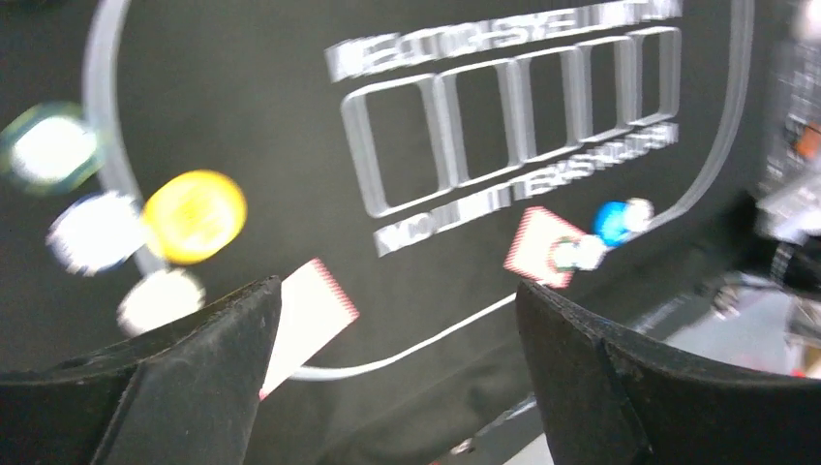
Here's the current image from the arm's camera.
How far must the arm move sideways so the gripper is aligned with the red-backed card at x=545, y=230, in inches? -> 5.7 in to the right
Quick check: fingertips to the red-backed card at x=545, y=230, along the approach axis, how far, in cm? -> 19.0 cm
